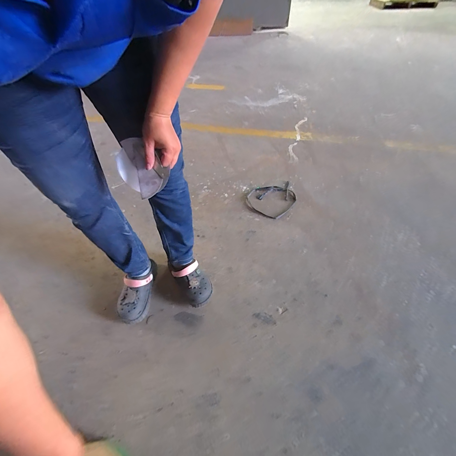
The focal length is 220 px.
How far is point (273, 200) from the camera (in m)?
1.140
